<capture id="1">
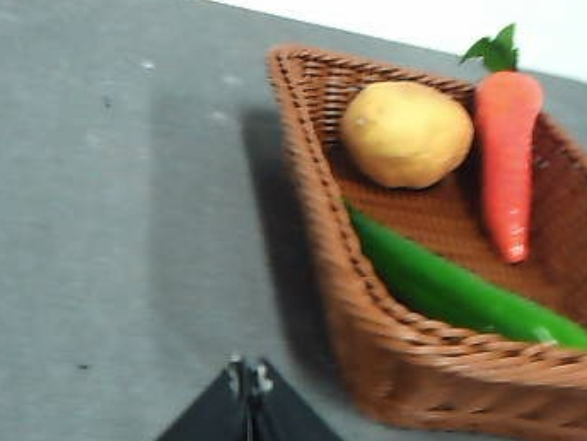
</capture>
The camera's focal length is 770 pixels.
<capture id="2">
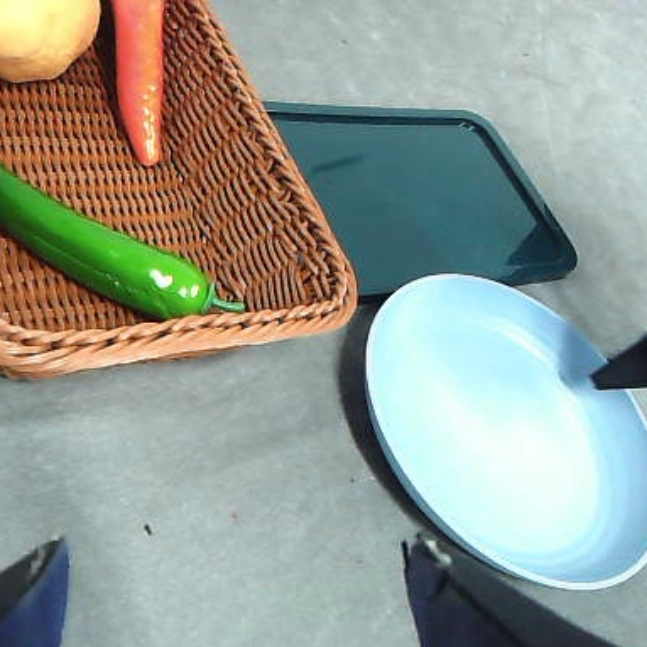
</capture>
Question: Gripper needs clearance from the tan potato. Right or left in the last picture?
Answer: right

